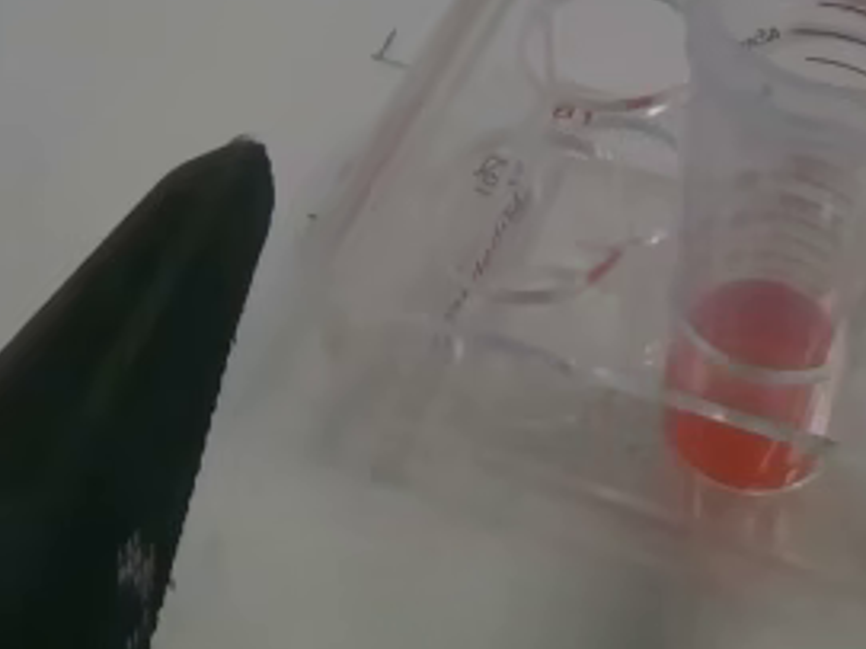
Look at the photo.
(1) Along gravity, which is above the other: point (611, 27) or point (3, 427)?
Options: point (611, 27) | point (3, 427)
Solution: point (3, 427)
